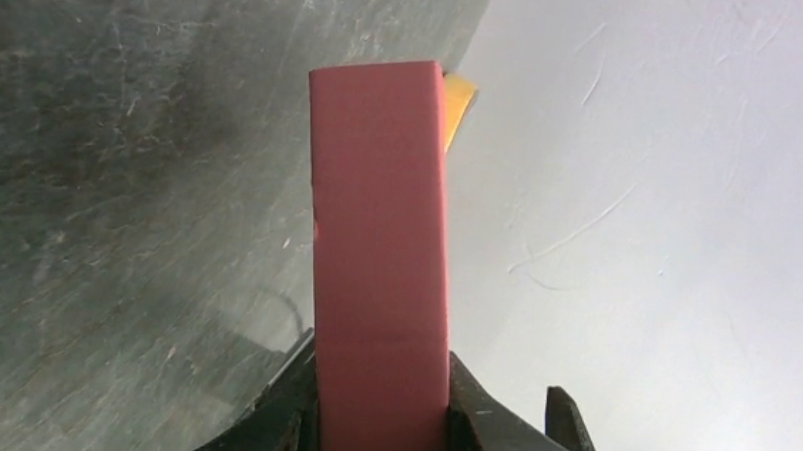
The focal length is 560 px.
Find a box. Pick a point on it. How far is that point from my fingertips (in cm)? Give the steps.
Where the fingertips would meet: at (382, 361), depth ≈ 14.9 cm
Box: at (376, 259), depth ≈ 10.3 cm
Ahead = object depth − fingertip depth = 10.3 − 14.9 = -4.6 cm
Right of the fingertips ≈ 0.0 cm
Down from the fingertips ≈ -2.5 cm
Total distance = √(ahead² + right² + down²) = √((-4.6)² + 0.0² + (-2.5)²) = 5.2 cm
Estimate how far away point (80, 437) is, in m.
0.153
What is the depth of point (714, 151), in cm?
70.0
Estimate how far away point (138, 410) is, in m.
0.189
